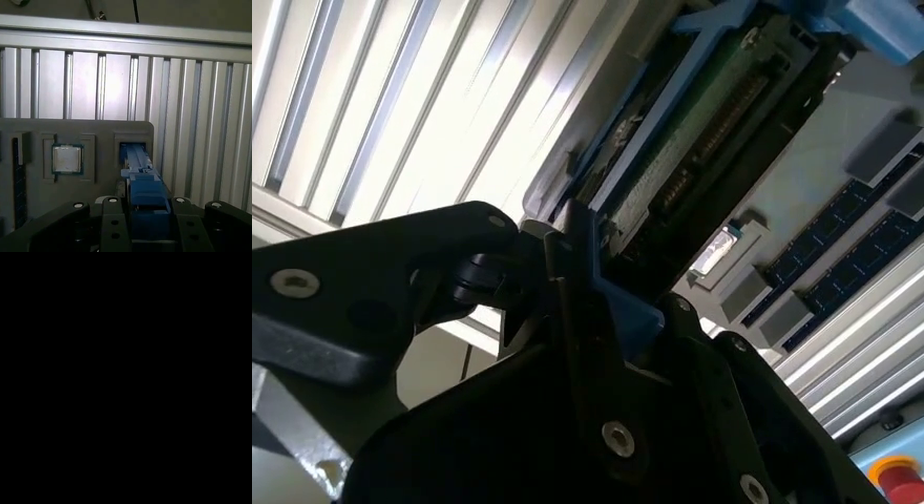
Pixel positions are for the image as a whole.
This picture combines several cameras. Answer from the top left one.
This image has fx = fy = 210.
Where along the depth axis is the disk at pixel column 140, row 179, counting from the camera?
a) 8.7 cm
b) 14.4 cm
b
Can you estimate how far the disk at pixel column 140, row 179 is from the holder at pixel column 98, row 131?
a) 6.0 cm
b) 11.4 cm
b
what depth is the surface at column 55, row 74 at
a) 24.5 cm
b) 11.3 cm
a
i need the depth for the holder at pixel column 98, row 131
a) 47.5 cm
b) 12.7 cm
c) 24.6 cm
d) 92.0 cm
c
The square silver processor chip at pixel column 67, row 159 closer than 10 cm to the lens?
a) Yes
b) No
b
